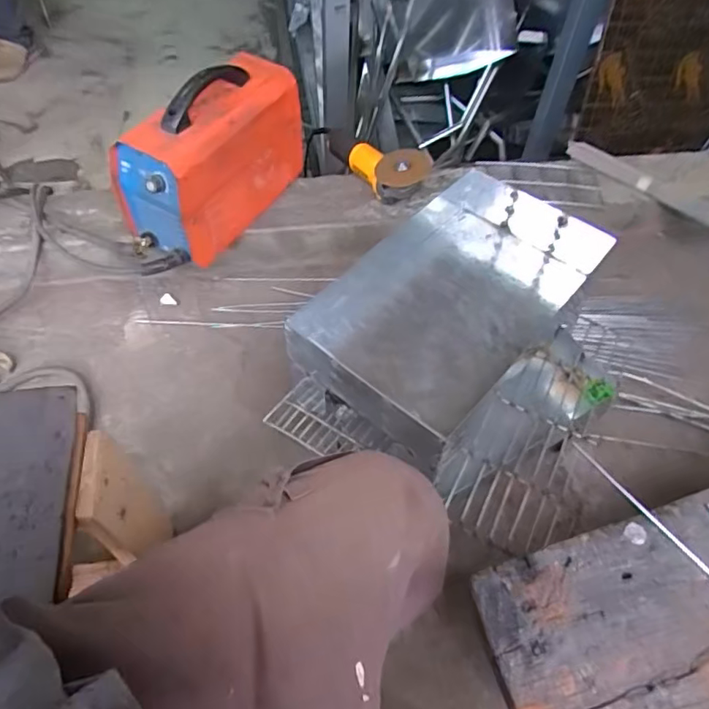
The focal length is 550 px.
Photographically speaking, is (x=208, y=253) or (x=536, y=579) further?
(x=208, y=253)

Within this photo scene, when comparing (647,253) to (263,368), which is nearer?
(263,368)

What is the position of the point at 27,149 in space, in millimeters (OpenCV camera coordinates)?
(-1024, -642, 1728)

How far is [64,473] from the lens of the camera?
53.4 cm

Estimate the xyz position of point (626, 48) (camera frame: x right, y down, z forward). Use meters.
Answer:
(0.532, -0.599, 1.081)

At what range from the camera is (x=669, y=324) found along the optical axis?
102.0cm

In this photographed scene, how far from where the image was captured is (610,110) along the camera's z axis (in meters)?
1.168

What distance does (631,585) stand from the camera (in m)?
0.397

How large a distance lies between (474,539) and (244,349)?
1.759ft

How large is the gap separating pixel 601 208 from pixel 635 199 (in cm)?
8.8

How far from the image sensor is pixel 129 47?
2.071 m

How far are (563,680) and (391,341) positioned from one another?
15.30 inches

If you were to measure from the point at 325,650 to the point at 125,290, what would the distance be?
853 millimetres

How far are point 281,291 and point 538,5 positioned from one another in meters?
1.296

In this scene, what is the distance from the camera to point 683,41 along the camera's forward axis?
110.7cm

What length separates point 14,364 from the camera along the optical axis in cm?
95.2

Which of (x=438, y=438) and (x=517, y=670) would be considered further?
(x=438, y=438)

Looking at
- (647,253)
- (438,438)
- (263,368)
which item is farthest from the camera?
(647,253)

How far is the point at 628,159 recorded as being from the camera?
1159 millimetres

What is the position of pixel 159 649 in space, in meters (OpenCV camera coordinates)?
(-0.121, 0.183, 0.343)

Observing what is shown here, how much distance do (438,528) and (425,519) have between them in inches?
0.83

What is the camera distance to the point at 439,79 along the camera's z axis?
5.405 feet

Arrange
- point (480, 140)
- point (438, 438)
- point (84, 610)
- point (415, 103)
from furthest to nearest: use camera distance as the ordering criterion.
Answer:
point (415, 103) → point (480, 140) → point (438, 438) → point (84, 610)
